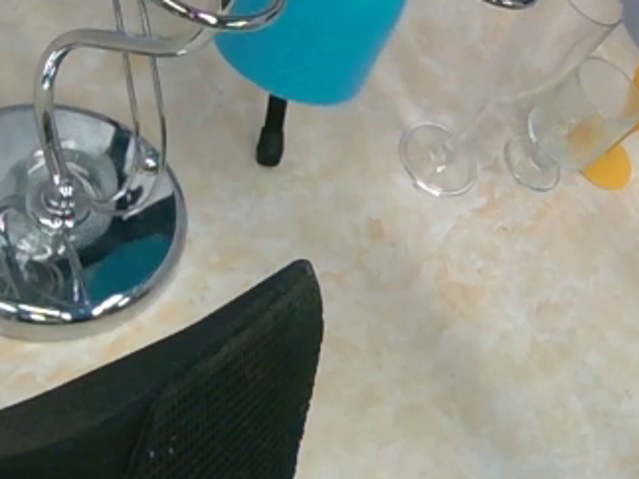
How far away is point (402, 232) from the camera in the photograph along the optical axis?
64.7cm

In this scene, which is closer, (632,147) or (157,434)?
(157,434)

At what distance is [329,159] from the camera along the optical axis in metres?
0.65

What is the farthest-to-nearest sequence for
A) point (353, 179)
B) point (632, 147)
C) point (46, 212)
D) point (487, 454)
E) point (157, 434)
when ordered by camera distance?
point (632, 147) > point (353, 179) > point (487, 454) > point (46, 212) > point (157, 434)

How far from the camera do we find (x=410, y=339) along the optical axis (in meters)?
0.61

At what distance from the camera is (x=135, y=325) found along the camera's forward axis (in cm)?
54.4

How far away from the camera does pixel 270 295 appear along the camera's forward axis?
0.426ft

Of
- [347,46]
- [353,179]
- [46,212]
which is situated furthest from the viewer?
[353,179]

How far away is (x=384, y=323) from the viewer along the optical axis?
23.79 inches

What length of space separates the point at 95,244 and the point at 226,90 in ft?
0.54

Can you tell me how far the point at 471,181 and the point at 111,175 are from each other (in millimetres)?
278

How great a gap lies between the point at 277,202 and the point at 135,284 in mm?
120

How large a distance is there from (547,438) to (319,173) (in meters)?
0.25

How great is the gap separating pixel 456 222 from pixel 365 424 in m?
0.18

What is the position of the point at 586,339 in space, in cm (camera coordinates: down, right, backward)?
(8.2, 21.1, -66.5)

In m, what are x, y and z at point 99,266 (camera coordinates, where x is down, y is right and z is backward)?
(0.014, -0.120, -0.536)

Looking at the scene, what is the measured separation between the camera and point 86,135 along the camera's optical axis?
569mm

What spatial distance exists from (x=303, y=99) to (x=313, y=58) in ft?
0.10

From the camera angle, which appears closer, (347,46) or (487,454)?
(347,46)

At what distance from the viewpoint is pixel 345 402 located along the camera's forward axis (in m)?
0.57

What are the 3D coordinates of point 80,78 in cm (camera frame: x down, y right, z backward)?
(-10.7, -15.1, -60.7)

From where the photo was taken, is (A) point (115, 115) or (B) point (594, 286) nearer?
(A) point (115, 115)

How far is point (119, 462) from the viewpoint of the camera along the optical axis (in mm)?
85
